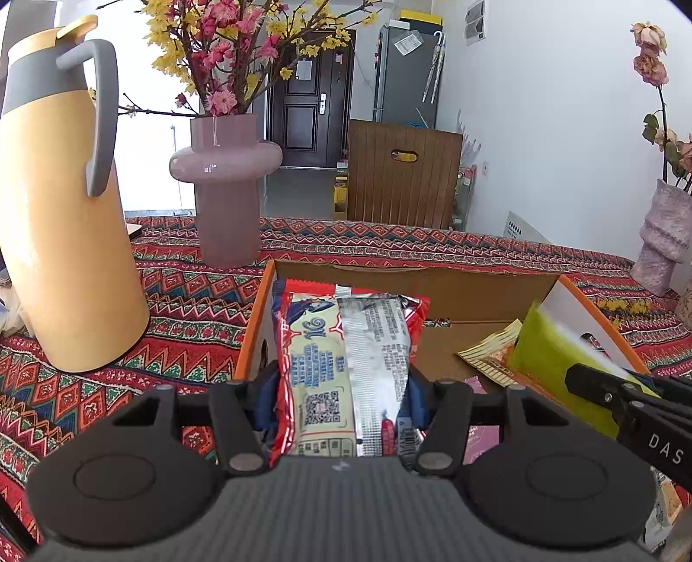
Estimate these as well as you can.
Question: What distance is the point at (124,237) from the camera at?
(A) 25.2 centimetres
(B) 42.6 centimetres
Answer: A

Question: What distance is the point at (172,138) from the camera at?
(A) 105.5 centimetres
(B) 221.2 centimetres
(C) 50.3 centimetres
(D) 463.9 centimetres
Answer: B

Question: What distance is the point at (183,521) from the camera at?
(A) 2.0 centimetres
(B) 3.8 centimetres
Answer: B

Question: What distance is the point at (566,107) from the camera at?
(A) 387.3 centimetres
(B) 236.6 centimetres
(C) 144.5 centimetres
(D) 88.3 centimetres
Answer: D

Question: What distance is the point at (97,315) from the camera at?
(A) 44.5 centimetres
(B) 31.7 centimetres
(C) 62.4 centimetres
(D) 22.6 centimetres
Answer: D

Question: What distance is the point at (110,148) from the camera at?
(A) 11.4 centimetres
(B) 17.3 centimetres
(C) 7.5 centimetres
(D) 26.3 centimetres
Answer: B

